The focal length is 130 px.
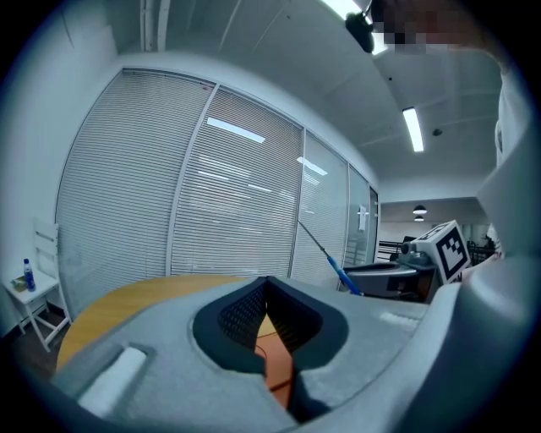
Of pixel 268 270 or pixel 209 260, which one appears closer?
pixel 209 260

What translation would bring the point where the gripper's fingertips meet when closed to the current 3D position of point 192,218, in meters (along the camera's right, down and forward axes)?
(-0.561, -0.027, 0.725)

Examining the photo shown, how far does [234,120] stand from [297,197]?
0.990 meters

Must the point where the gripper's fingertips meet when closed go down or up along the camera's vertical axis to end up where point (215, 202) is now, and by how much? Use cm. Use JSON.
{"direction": "up", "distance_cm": 14.8}

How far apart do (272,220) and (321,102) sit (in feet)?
7.435

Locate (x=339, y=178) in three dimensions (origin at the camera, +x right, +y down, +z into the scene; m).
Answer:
(1.096, -0.568, 1.818)

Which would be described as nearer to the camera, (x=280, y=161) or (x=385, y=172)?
(x=280, y=161)

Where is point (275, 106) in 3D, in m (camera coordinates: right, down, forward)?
(0.077, -1.291, 1.241)

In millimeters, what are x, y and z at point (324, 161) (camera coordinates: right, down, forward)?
(767, -758, 1634)

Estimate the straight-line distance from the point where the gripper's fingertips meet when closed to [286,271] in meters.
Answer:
1.280

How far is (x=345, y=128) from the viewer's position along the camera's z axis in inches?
81.86

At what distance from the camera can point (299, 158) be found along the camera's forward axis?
1.383 meters

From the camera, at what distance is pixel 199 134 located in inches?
33.23

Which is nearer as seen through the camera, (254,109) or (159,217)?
(159,217)

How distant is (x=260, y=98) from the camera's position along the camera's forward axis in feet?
3.624

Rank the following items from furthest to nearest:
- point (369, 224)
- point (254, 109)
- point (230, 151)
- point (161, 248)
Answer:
point (369, 224), point (254, 109), point (230, 151), point (161, 248)

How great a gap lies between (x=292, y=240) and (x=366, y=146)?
10.402 feet

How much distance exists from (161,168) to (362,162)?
346.2cm

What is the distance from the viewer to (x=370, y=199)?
2.736m

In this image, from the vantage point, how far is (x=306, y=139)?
1.466m

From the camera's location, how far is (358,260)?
2227 mm

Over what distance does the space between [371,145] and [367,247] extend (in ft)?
8.249

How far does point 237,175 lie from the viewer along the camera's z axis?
3.319 feet

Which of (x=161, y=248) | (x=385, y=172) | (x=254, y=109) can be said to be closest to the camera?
(x=161, y=248)

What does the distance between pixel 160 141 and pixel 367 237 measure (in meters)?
3.624

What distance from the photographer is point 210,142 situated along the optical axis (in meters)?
0.892

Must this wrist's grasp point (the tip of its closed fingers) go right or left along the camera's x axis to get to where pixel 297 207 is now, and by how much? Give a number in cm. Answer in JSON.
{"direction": "right", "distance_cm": 28.7}
